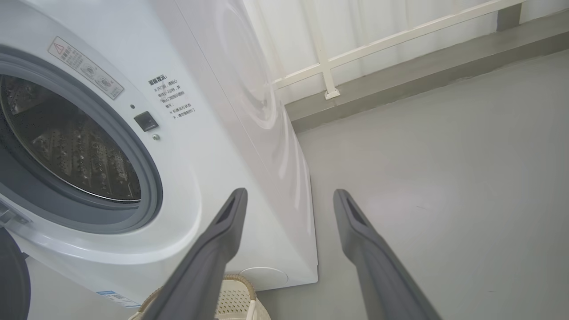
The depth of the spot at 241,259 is 434 millimeters.
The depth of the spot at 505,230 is 442 millimeters.
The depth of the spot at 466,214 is 500 millimeters.
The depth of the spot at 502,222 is 457 millimeters.
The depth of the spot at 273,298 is 529 millimeters.
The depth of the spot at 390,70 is 1092 millimeters.
